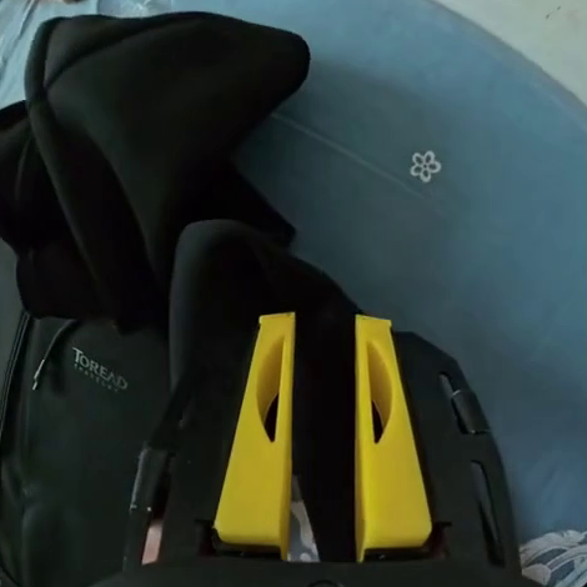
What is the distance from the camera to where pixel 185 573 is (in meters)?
0.044

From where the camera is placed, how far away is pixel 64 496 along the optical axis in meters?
0.310

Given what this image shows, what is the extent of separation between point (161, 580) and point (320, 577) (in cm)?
2.6

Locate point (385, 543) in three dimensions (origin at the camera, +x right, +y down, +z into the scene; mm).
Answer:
(16, 46, 53)

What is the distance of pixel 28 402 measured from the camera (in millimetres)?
330

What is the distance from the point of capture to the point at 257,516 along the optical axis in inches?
2.31

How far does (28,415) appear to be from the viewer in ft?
1.085

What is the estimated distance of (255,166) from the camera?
0.837 feet

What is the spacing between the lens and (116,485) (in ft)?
0.948

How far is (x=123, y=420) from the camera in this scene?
285 millimetres

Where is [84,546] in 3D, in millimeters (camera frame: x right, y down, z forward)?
(-253, 281, 300)

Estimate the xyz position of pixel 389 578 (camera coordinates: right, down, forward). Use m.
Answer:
(0.014, 0.044, 0.041)

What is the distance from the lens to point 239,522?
58 millimetres
